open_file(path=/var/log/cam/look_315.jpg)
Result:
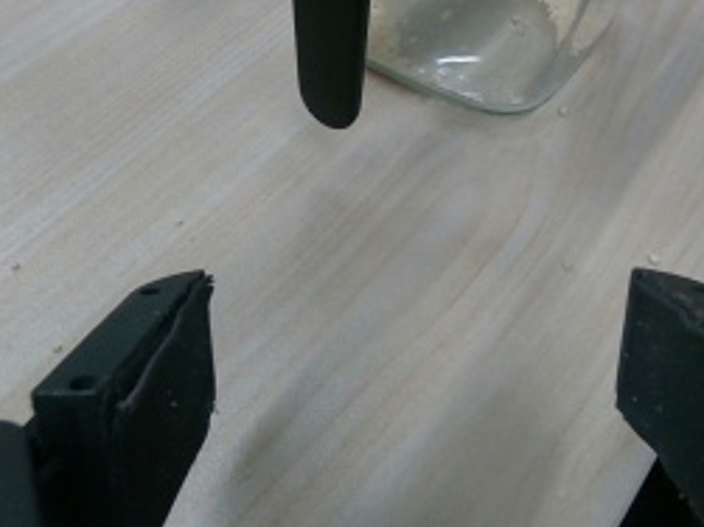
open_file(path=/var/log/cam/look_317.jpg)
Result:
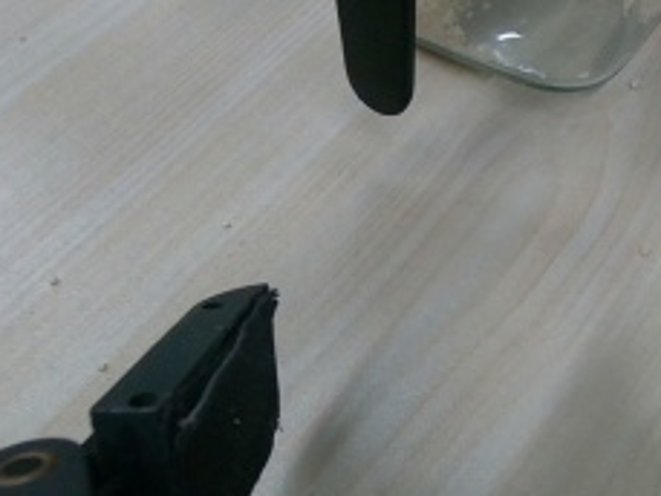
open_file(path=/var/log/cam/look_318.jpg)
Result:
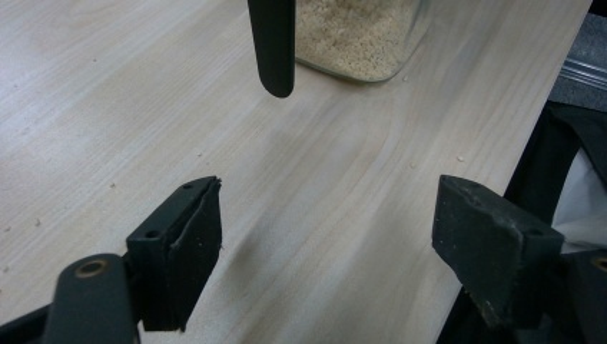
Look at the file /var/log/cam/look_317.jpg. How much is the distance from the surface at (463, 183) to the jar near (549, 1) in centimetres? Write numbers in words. Six centimetres.
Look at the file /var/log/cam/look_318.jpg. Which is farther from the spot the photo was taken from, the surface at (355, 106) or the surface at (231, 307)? The surface at (355, 106).
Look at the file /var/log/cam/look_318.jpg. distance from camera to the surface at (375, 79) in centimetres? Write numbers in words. Fifteen centimetres.
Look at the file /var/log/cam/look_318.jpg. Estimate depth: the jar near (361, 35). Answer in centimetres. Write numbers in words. Seventeen centimetres.
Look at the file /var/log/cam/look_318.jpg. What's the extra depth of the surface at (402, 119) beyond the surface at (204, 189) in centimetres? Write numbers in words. Five centimetres.
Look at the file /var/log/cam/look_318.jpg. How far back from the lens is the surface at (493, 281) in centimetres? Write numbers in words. Seven centimetres.
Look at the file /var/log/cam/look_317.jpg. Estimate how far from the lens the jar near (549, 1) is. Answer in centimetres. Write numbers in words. Seventeen centimetres.
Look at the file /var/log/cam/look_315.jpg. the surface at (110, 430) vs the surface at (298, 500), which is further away The surface at (298, 500).
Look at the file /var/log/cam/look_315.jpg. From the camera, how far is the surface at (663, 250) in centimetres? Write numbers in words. Fourteen centimetres.
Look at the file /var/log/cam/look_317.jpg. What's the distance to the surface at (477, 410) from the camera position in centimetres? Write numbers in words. Twelve centimetres.
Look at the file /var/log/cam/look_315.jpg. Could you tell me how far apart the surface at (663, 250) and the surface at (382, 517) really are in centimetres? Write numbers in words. Nine centimetres.
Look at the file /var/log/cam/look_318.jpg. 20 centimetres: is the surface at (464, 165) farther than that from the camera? No.
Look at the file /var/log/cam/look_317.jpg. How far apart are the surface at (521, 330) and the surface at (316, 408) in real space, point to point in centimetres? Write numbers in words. Four centimetres.
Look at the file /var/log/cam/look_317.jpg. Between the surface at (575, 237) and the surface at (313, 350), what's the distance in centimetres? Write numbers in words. Six centimetres.
